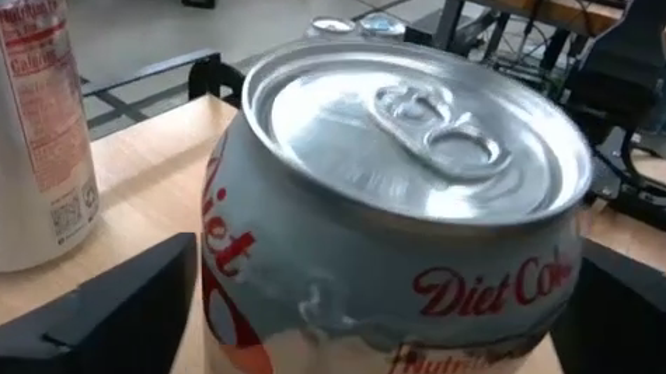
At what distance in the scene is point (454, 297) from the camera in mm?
70

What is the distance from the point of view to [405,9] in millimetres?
3968

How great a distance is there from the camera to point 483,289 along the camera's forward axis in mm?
71

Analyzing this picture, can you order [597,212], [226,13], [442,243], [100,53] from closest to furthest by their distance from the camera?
[442,243] < [597,212] < [100,53] < [226,13]

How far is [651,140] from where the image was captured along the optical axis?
2.63 metres

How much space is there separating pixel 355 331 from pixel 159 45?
2975 mm

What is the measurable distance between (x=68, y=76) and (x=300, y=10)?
3693 millimetres

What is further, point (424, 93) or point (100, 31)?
point (100, 31)

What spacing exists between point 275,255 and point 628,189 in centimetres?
59.0

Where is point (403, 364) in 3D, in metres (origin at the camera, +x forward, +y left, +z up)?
(0.073, -0.011, -0.028)

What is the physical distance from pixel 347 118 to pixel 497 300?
39 mm

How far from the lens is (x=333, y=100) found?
0.09 metres

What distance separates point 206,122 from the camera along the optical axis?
0.29m

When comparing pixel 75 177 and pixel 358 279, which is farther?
pixel 75 177

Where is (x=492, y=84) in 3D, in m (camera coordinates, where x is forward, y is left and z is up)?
(0.098, -0.034, 0.022)

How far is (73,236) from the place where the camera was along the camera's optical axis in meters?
0.19

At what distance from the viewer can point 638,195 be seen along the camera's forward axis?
21.46 inches

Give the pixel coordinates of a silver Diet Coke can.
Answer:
(394, 199)
